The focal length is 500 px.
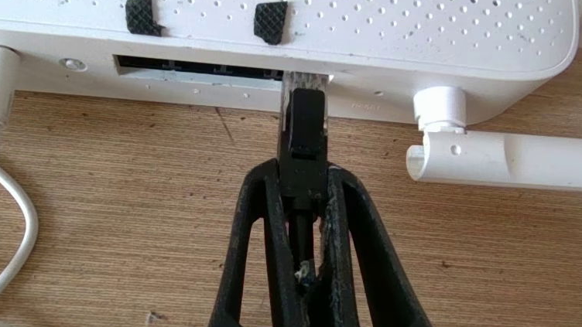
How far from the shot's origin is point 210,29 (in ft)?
0.405

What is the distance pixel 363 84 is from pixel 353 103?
12 mm

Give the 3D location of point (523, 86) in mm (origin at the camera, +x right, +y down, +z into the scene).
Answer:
(61, -20, 139)

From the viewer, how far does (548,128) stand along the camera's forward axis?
0.175m

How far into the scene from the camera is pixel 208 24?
0.124 m

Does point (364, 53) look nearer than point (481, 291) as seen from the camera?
Yes

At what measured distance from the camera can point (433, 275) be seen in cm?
15.3

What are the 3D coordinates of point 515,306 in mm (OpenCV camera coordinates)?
(68, 44, 154)

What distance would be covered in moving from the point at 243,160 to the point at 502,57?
7.6cm

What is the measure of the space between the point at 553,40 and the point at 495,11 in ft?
0.058

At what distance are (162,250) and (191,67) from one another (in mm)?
52

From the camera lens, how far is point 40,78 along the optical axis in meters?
0.140

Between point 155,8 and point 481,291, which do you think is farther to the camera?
point 481,291

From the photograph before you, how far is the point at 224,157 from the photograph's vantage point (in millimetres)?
152

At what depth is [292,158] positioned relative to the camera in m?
0.121

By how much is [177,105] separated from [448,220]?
0.092m

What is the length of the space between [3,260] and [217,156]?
6.7 cm

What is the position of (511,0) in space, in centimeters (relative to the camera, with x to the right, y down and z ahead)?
(5.8, -4.3, 13.9)

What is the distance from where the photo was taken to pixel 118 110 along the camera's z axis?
0.496ft

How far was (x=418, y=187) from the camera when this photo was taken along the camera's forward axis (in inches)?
6.34

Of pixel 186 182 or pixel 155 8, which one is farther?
pixel 186 182
